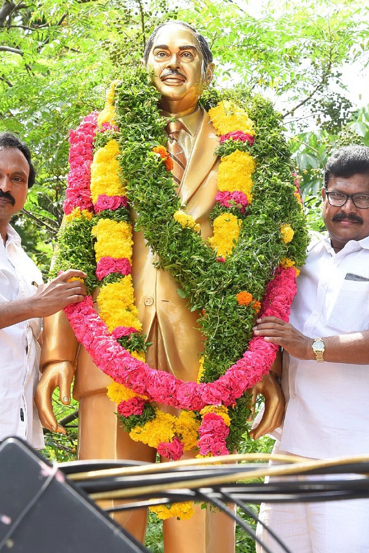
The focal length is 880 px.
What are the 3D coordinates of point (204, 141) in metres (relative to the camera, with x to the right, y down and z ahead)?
(0.09, -0.63, 4.10)

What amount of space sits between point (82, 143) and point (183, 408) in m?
1.32

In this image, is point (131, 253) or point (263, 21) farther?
point (263, 21)

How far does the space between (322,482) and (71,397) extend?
2.82 meters

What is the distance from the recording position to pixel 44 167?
713 centimetres

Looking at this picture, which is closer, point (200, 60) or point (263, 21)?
point (200, 60)

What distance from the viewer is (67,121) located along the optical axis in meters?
6.95

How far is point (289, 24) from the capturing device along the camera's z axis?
795 centimetres

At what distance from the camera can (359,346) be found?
3.78m

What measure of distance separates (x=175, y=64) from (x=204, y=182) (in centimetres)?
57

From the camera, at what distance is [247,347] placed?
3.70 meters

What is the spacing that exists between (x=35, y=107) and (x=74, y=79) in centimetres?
44

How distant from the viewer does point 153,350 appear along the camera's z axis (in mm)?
3821

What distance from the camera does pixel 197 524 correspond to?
12.2ft

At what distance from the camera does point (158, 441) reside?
363 cm

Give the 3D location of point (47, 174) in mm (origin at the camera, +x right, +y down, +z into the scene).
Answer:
(-1119, -840, 7191)

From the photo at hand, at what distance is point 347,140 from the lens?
5.61m

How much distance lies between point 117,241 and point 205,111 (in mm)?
848

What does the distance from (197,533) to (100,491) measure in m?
2.34

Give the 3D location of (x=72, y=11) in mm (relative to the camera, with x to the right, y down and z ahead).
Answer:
(-982, -2321, 7660)

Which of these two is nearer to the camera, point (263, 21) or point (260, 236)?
point (260, 236)
